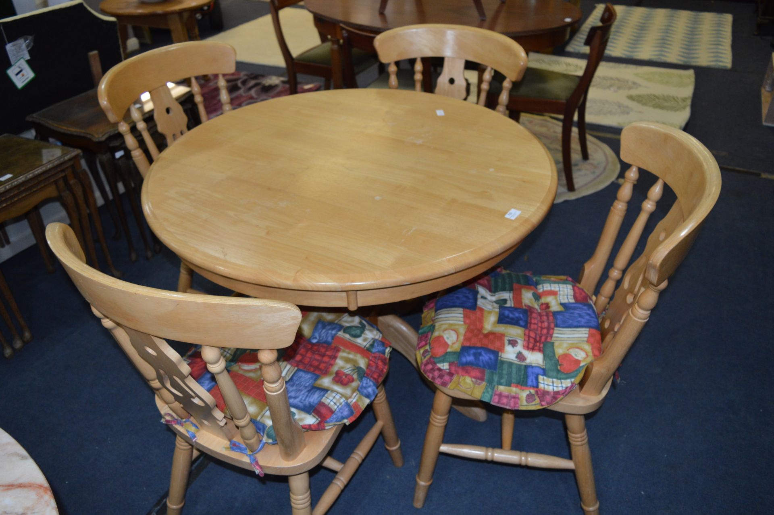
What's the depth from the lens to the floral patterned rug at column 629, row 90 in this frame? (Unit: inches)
143.3 in
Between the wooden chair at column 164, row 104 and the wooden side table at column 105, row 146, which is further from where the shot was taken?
the wooden side table
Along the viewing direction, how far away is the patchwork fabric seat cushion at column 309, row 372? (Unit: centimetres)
144.2 cm
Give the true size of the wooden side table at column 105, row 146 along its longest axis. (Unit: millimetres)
544 mm
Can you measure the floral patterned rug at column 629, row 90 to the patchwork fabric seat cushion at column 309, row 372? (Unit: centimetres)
280.1 cm
